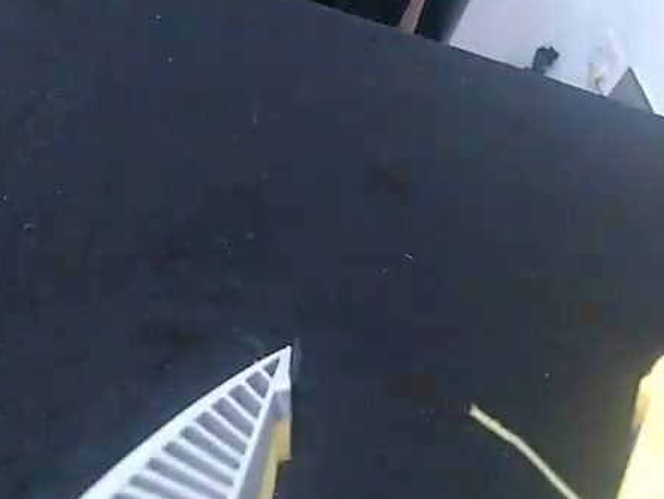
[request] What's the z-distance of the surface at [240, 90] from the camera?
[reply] 0.35m
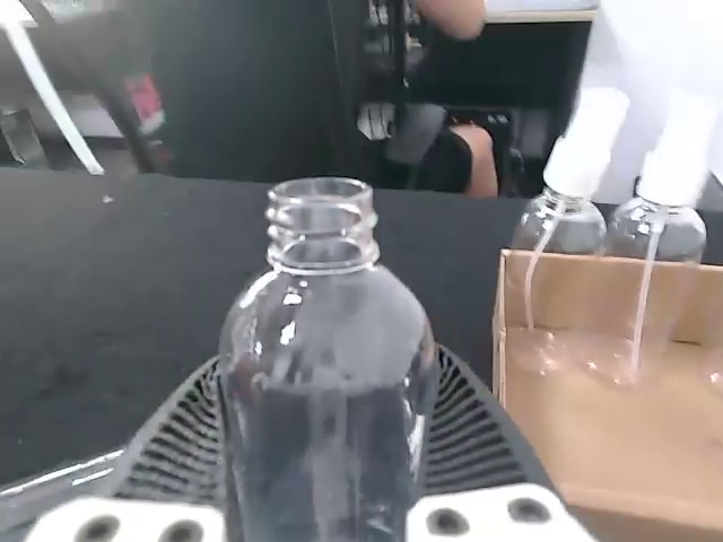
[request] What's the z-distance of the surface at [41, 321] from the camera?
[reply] 0.39m
